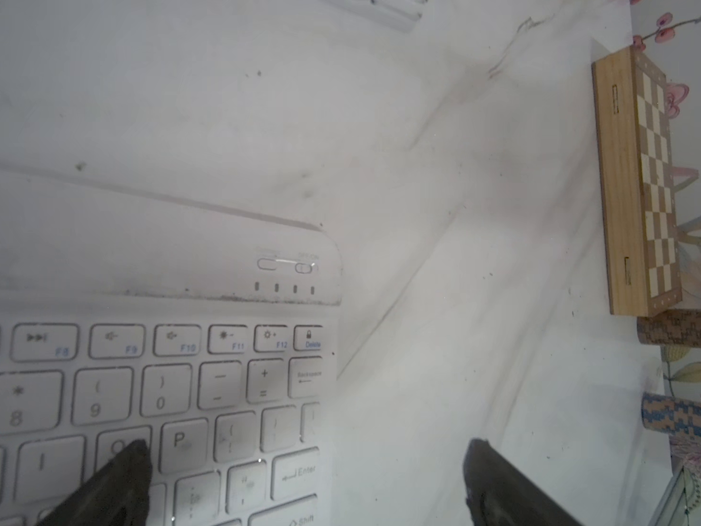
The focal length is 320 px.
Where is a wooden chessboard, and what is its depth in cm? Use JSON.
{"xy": [629, 82], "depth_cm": 30.0}
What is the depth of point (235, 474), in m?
0.116
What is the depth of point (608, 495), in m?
0.308
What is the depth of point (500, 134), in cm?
22.2
